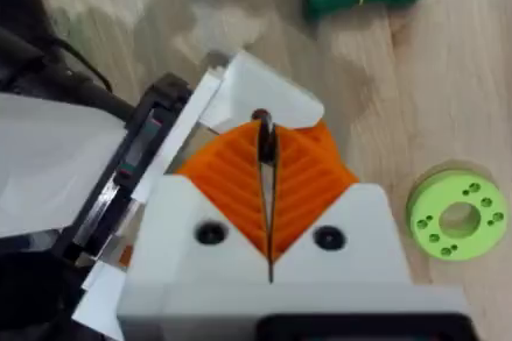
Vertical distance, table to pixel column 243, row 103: 17.7cm
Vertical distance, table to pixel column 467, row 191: 1.7cm
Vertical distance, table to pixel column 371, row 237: 30.0cm
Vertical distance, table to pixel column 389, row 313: 31.9cm
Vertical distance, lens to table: 38.1cm
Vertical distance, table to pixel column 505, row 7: 0.0cm
